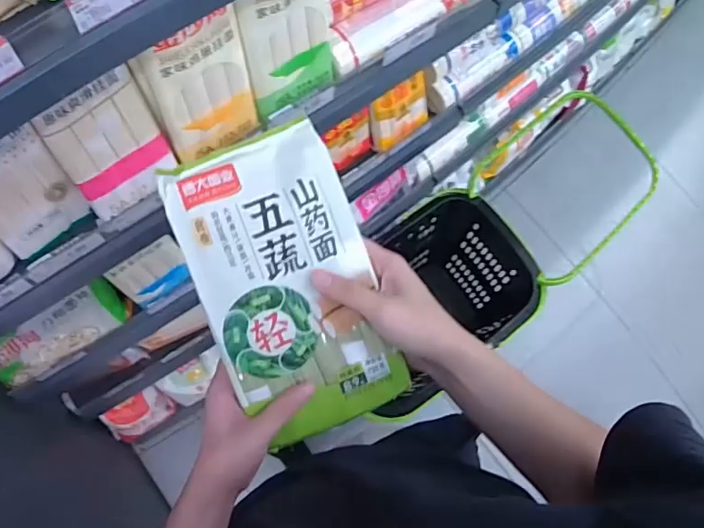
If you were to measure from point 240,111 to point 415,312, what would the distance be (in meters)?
0.344

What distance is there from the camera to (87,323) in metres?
0.812

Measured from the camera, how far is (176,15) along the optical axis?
0.406m

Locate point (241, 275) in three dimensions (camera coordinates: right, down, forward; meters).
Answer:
(-0.084, 0.009, 0.422)

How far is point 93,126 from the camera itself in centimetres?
52.2

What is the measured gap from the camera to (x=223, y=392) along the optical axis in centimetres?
43.8

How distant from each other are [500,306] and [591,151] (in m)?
0.642

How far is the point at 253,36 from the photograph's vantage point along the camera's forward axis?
54.8 centimetres

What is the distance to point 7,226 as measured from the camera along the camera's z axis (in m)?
0.549

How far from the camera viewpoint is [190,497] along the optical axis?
16.50 inches

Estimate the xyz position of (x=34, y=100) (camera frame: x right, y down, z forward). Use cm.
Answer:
(-24.4, -12.1, 36.7)

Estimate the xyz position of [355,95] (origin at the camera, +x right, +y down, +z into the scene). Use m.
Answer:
(0.008, -0.222, 0.720)

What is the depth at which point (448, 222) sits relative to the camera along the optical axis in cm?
141.1

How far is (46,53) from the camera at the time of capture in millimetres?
346
